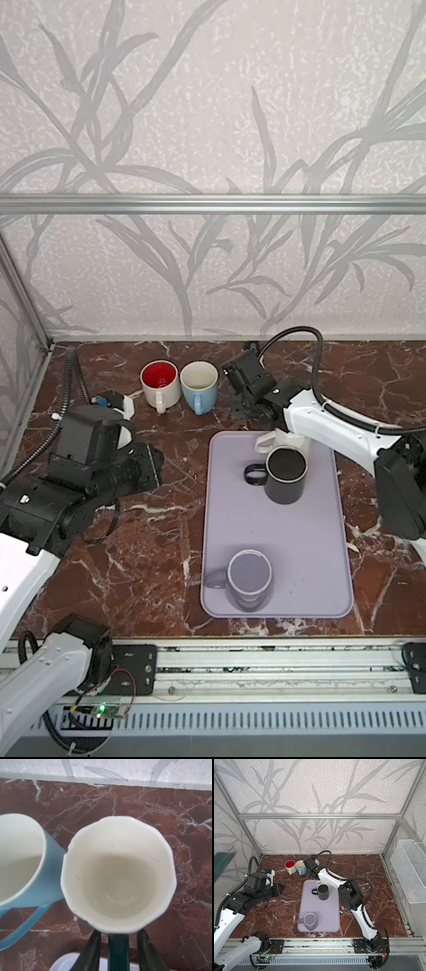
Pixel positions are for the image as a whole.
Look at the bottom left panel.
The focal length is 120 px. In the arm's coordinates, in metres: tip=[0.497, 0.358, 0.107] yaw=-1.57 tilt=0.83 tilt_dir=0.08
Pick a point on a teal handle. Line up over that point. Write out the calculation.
Teal handle: at (118, 949)
Spot straight below the gripper: (116, 934)
Offset right in the image ≈ 0.002 m
Offset up in the image ≈ -0.008 m
Image right, in the arm's axes = (cos(yaw), sin(yaw)) = (cos(-1.57), sin(-1.57)) = (0.001, -1.000)
Image up, in the arm's axes = (-sin(yaw), cos(yaw)) = (1.000, 0.001)
Move = offset right · image right + offset up · image up = 0.002 · (0.001, -1.000) + (-0.008) · (1.000, 0.001) = (-0.008, -0.002) m
New position = tip + move = (0.497, 0.358) + (-0.008, -0.002) = (0.489, 0.356) m
Distance to move = √((-0.008)² + (-0.002)²) = 0.008 m
Lined up before moving (within 0.02 m)? 0.008 < 0.02, so yes
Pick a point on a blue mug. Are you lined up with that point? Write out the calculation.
Blue mug: at (7, 862)
Spot straight below the gripper: (116, 934)
Offset right in the image ≈ -0.130 m
Offset up in the image ≈ 0.068 m
Image right, in the arm's axes = (cos(yaw), sin(yaw)) = (cos(-1.57), sin(-1.57)) = (0.001, -1.000)
Image up, in the arm's axes = (-sin(yaw), cos(yaw)) = (1.000, 0.001)
Move = offset right · image right + offset up · image up = -0.130 · (0.001, -1.000) + 0.068 · (1.000, 0.001) = (0.068, 0.130) m
New position = tip + move = (0.497, 0.358) + (0.068, 0.130) = (0.565, 0.488) m
Distance to move = √(0.068² + 0.130²) = 0.147 m
Lined up (within 0.02 m)? 0.147 ≥ 0.02, so no
